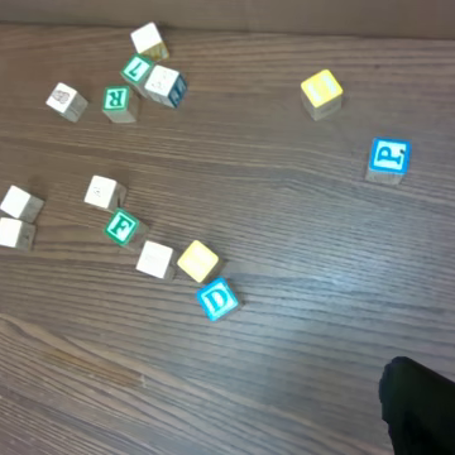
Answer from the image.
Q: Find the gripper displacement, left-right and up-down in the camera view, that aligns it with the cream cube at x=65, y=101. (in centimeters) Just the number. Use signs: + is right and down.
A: (-14.3, -0.5)
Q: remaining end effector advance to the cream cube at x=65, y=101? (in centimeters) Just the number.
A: 41.9
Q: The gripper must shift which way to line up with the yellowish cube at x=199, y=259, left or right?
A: right
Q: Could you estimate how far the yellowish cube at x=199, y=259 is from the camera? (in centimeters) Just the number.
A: 38.3
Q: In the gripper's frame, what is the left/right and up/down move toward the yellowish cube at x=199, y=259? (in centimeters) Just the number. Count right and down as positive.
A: (1.1, 11.7)
